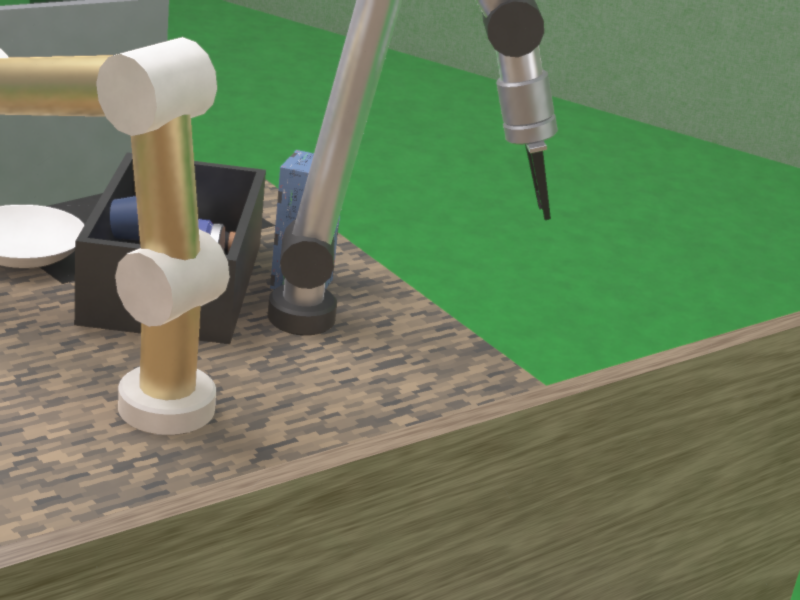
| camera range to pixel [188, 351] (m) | 1.6 |
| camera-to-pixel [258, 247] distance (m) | 2.0 |
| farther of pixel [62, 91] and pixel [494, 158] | pixel [494, 158] |
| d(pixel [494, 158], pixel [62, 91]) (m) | 3.0 |
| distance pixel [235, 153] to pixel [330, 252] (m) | 2.5 |
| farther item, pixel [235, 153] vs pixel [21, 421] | pixel [235, 153] |
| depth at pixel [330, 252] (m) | 1.8 |
